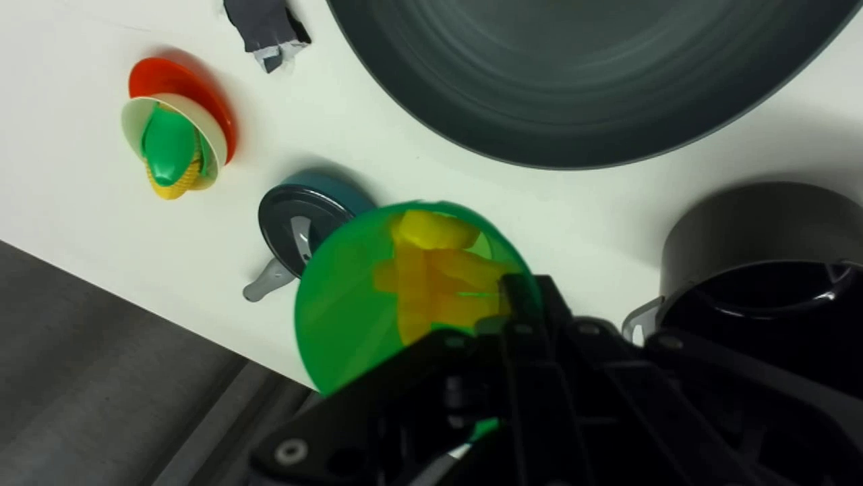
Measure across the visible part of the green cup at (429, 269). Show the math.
Actual span ~ 7.8 cm
Opposite edges: (294, 324), (506, 239)
Span in the image = sqrt((506 - 294)**2 + (324 - 239)**2) = 228 px
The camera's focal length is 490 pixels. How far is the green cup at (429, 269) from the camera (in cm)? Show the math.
Depth = focal length * actual span / span in the image = 490 * 7.8 / 228 = 16.8 cm
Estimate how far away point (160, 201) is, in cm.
47.2
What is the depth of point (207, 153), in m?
0.367
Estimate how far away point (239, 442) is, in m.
0.923
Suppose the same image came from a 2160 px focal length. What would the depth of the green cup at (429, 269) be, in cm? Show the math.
Depth = focal length * actual span / span in the image = 2160 * 7.8 / 228 = 73.9 cm
